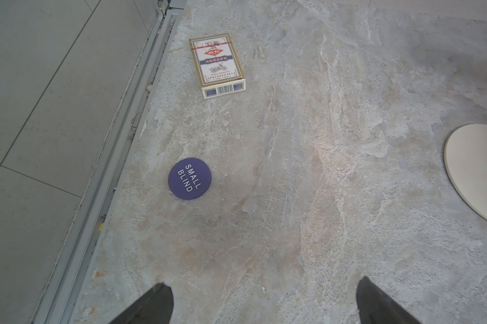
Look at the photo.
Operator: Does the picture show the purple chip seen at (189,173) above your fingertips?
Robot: yes
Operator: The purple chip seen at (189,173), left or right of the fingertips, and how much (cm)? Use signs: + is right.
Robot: -9
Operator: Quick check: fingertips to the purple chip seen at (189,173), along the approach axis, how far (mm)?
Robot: 140
